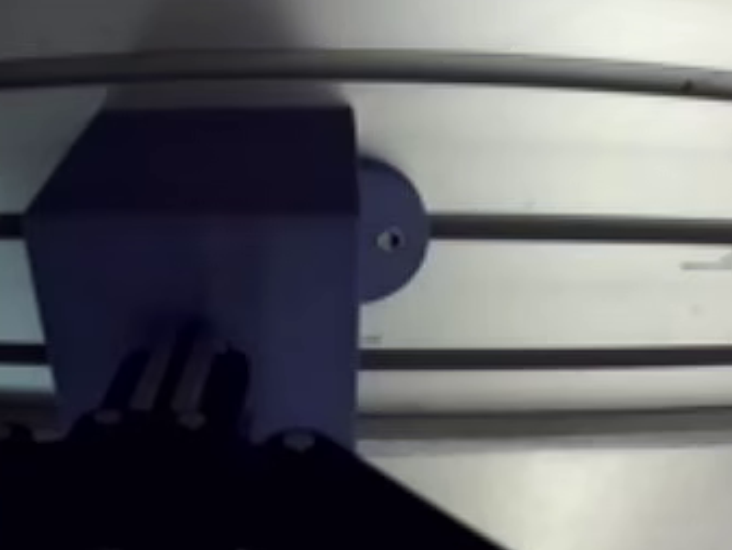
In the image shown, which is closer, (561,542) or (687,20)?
(687,20)

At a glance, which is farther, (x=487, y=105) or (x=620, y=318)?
(x=620, y=318)

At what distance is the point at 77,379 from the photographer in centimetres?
19.1

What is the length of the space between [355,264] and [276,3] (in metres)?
0.08

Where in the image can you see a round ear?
[383,242]

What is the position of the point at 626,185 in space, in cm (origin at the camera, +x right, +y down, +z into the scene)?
(8.0, -2.7, 24.8)

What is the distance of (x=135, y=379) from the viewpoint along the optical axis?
0.518 ft

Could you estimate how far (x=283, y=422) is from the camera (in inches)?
7.83

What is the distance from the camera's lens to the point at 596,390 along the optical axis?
11.36 inches

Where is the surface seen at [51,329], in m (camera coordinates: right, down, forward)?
(-0.073, 0.013, 0.183)

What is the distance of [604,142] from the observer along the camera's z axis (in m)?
0.24

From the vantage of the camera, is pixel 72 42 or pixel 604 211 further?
pixel 604 211

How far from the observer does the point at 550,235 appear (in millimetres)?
259

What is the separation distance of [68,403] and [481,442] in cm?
15.1

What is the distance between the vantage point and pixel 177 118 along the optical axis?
0.737 ft

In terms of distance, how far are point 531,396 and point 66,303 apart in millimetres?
171

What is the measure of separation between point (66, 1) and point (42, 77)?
0.03 meters

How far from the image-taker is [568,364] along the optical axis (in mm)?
285
